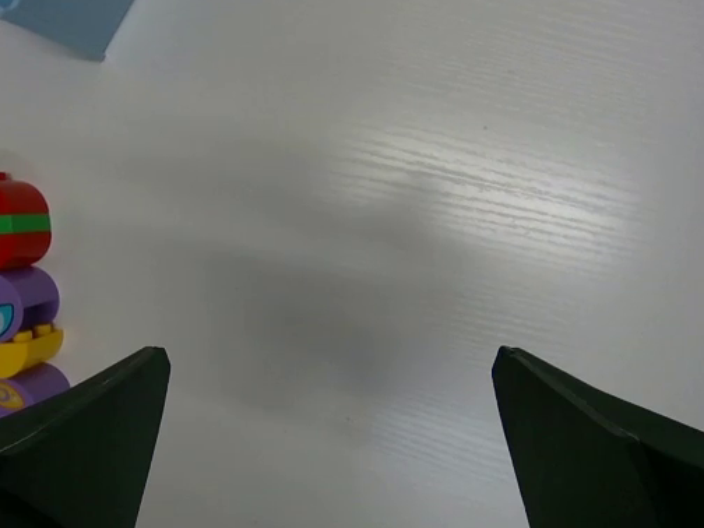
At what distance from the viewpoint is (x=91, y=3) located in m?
0.255

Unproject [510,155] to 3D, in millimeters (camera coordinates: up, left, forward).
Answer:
(53, -78, 274)

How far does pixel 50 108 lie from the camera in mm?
295

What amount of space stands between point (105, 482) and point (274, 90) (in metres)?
0.220

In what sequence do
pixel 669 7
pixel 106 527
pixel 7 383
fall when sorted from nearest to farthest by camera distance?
pixel 106 527
pixel 669 7
pixel 7 383

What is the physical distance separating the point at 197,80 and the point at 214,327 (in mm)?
131

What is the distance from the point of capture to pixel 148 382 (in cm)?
13.1

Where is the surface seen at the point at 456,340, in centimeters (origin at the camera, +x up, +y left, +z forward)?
(-4.0, -5.4, 28.7)

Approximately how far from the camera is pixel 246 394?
0.990 feet

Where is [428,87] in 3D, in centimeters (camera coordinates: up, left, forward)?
(8.7, -3.7, 27.4)

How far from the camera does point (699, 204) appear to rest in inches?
10.55

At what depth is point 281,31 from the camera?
0.912ft

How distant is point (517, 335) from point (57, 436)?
237 mm

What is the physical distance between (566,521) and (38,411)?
0.100m

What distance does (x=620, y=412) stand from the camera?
9.5 centimetres

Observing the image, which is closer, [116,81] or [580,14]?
[580,14]

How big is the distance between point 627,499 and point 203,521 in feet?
0.949

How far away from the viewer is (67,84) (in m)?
0.292

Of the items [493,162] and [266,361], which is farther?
[266,361]

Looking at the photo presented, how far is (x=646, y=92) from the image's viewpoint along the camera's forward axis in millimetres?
265

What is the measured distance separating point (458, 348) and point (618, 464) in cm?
20.4

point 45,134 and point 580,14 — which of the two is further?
point 45,134

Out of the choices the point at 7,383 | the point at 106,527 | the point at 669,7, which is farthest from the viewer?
the point at 7,383
